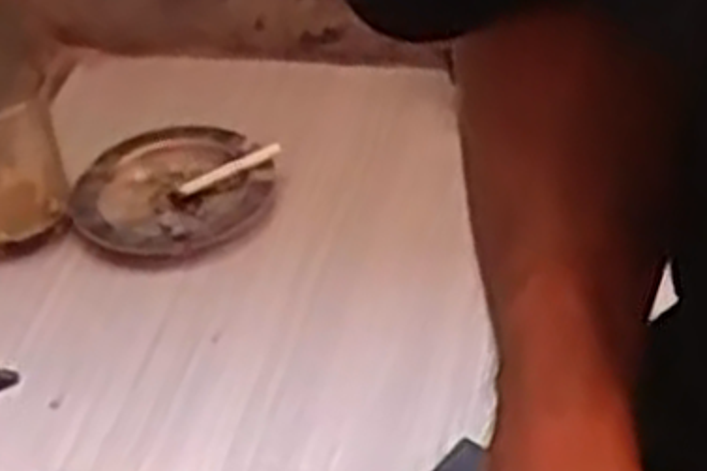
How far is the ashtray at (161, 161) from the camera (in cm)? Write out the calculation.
Edges: (69, 196), (274, 196)
Physical size ~ 11.8 cm
Size in pixels = 274 - 69 = 205 px
Focal length ~ 1410 px
Depth = focal length * physical size / size in pixels = 1410 * 11.8 / 205 = 81.2 cm
